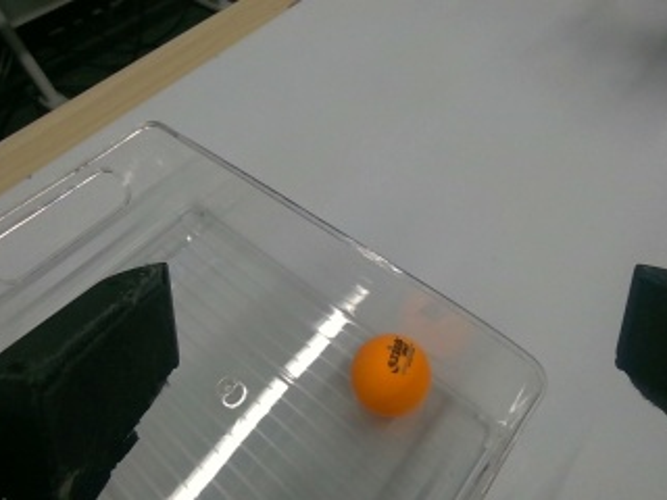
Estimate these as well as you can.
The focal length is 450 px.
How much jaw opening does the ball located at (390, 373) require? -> To fit around the ball located at (390, 373), the fingers should spread 38mm.
